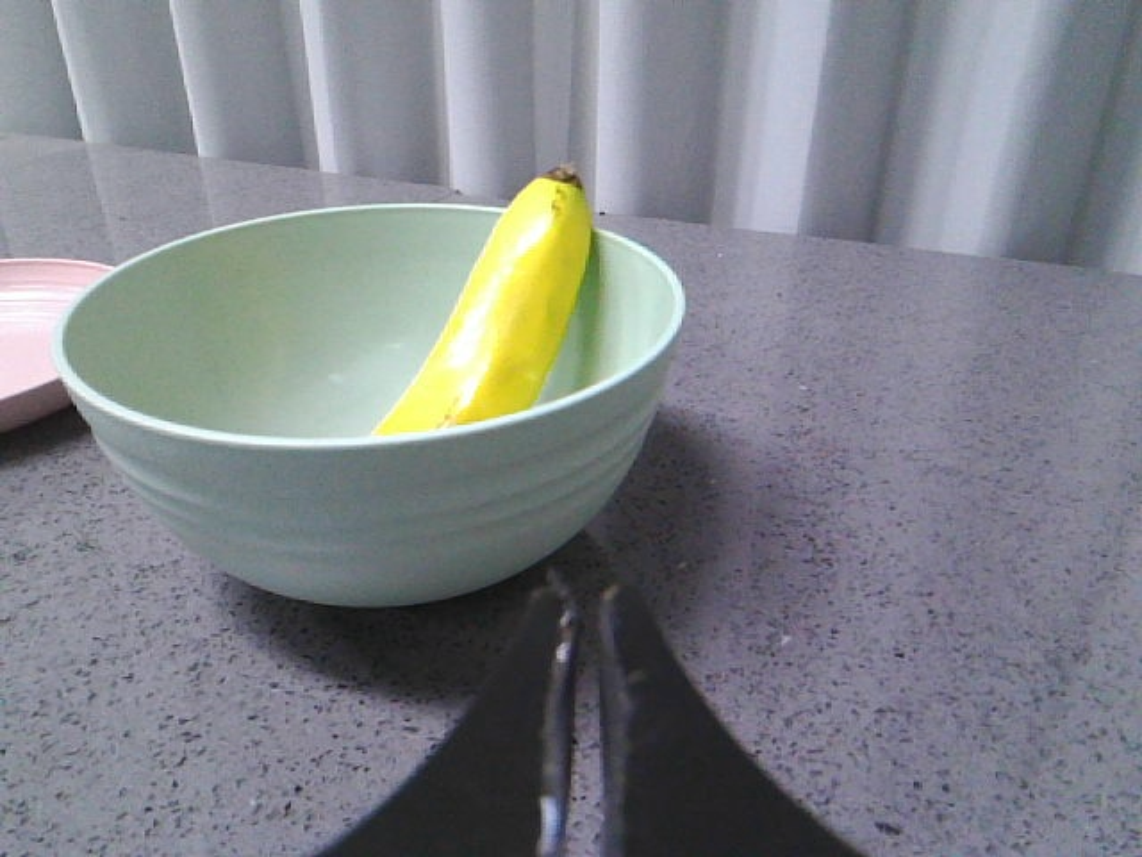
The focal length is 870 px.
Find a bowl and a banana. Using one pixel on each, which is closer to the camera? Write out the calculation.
Bowl: at (359, 502), depth ~ 21.6 cm
Banana: at (502, 313), depth ~ 31.8 cm
Compare the depths: 21.6 < 31.8
Closer to the camera: bowl
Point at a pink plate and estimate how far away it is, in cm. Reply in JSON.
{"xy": [27, 329], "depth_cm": 47.6}
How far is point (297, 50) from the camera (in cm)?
75.5
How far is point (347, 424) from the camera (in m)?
0.364
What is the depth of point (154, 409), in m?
0.302
